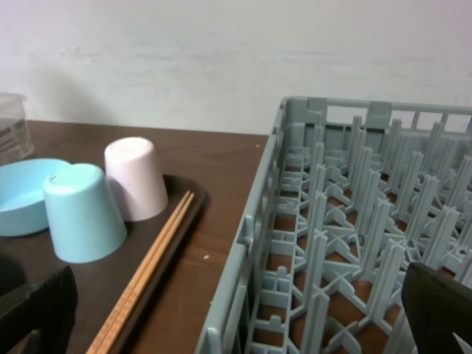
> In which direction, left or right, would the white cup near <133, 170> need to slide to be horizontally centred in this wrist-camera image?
Right
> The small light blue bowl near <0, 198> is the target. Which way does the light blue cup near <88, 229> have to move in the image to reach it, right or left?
Left
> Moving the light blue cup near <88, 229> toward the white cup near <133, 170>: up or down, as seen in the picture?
Up
